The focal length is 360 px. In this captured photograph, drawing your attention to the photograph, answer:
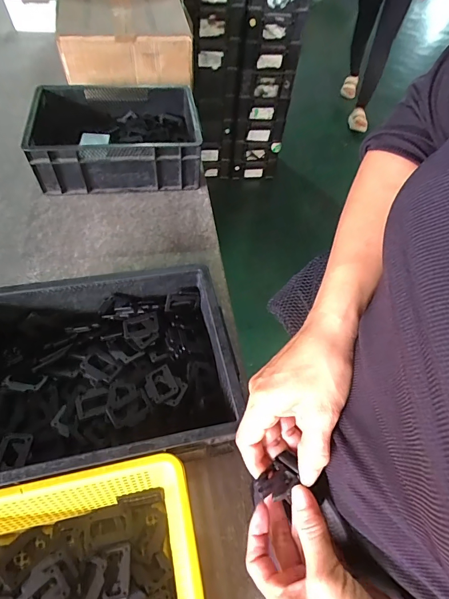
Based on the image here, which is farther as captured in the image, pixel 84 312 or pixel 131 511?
pixel 84 312

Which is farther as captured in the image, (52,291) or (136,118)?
(136,118)

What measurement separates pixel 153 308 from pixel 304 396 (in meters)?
0.33

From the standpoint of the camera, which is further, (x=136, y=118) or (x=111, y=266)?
(x=136, y=118)

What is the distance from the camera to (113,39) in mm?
821

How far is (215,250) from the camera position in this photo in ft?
2.30

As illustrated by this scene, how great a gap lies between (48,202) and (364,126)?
2.47 meters

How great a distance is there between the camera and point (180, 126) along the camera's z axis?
887 mm

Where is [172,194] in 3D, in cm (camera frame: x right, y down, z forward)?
(-11.4, -23.0, 78.4)

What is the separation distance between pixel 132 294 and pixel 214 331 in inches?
5.72

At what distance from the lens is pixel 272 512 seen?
11.17 inches

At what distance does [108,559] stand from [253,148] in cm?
185.9

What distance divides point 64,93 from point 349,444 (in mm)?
875

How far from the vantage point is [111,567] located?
0.39 metres

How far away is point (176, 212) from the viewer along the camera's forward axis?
2.469ft

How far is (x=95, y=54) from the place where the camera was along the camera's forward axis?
2.678 ft

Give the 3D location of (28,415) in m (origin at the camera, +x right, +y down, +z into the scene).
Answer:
(-0.239, 0.141, 0.439)

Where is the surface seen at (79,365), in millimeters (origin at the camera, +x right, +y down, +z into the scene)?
(-193, 88, 480)

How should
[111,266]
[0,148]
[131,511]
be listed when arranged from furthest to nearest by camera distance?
[0,148] > [111,266] > [131,511]

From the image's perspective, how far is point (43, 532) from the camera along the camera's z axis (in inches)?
16.42

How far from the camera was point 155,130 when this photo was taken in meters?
0.86

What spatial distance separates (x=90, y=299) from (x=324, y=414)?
385 millimetres

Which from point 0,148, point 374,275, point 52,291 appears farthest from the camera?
point 0,148
